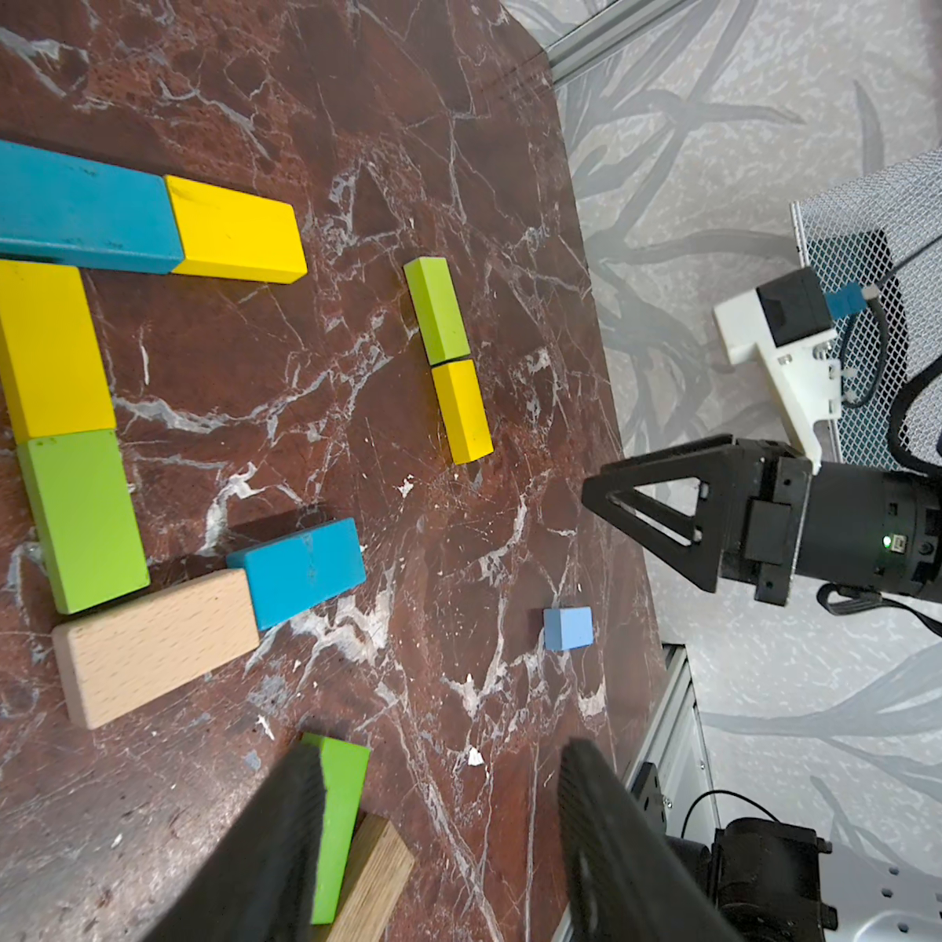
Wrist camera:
[request] Tell me the sideways distance I'd have to cover to line up with the plain wooden block near column 155, row 642. A rough figure will do.
[reply] Left 93 mm
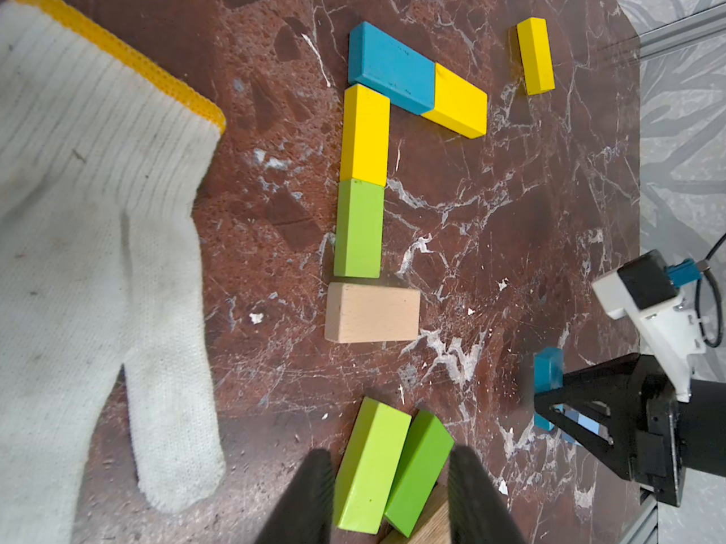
[request] Tell me the sideways distance I'd have to cover to line up with the yellow block near column 365, row 141. A rough figure will do.
[reply] Left 14 mm
